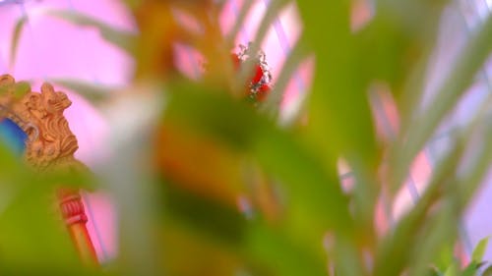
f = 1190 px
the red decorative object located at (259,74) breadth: 0.07 m
